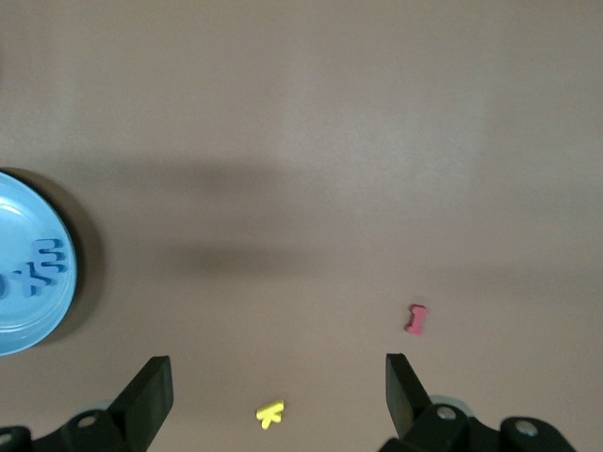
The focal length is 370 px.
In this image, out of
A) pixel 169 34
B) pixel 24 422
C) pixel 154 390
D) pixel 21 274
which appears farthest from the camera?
pixel 24 422

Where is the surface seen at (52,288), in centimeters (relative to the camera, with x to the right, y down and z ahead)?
(-26.9, 6.5, 38.6)

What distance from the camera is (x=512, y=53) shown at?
359 millimetres

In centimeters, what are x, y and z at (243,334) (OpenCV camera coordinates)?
(-6.7, 11.9, 40.5)

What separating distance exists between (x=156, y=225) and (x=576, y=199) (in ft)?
1.461

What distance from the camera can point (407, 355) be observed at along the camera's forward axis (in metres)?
0.411

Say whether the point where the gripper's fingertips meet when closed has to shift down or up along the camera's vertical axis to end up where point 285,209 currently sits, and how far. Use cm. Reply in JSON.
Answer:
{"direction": "up", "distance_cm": 7.9}

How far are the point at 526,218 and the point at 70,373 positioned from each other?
534 mm

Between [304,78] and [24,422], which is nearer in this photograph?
[304,78]

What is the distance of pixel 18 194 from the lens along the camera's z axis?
367 millimetres

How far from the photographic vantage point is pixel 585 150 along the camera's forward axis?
376mm

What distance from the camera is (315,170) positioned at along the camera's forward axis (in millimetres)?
376

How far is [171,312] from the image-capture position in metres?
0.400

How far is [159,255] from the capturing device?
389 mm

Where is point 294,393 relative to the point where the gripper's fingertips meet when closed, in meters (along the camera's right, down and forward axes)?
(0.000, 0.131, 0.254)

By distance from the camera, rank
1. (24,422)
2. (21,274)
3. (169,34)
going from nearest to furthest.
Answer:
(169,34)
(21,274)
(24,422)

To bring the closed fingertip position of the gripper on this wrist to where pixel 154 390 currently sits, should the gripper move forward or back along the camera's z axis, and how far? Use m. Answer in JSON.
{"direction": "back", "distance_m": 0.032}

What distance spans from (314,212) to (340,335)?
142mm

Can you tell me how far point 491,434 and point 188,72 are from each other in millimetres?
373

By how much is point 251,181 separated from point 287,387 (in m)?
0.237

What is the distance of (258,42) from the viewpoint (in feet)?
1.166

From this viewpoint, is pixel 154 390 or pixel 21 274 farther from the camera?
pixel 21 274

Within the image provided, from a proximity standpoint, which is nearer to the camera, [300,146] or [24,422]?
[300,146]

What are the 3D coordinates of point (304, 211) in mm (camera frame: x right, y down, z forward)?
(1, -17, 383)

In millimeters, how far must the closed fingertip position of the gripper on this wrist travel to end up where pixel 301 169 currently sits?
244

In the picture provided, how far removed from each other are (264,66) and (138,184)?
176mm

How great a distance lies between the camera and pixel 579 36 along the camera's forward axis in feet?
1.173
